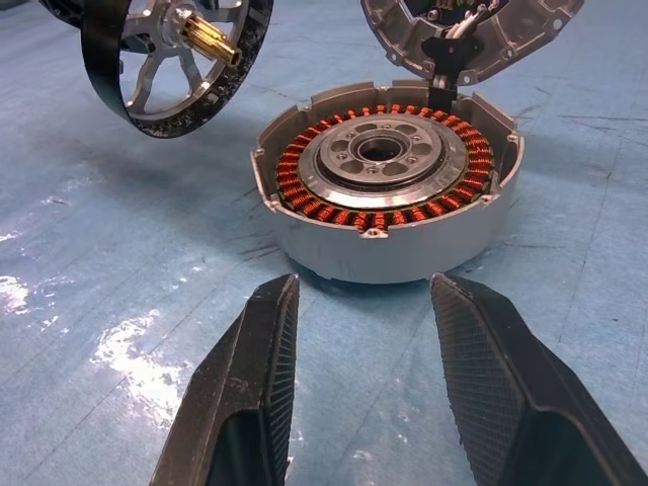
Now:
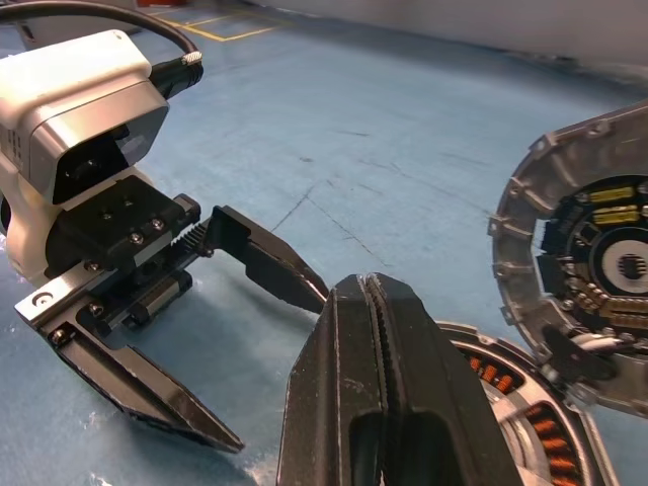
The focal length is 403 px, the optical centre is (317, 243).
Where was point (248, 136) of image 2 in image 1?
hidden
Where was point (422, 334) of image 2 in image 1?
on the gripper
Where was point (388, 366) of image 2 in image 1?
on the gripper
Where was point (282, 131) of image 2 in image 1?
hidden
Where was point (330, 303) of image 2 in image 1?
on the gripper
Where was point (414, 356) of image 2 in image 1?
on the gripper
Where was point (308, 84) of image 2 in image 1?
out of view
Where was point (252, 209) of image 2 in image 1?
hidden
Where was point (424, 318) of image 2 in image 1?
on the gripper
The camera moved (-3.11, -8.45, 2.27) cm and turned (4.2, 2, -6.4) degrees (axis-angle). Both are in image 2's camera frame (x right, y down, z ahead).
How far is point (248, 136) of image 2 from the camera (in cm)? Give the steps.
Match in image 1: hidden, so can't triangulate
Depth by eye ≈ 36.4 cm
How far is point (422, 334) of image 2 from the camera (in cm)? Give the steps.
Match in image 1: it moves with the camera, so can't triangulate
Depth by eye ≈ 7.2 cm
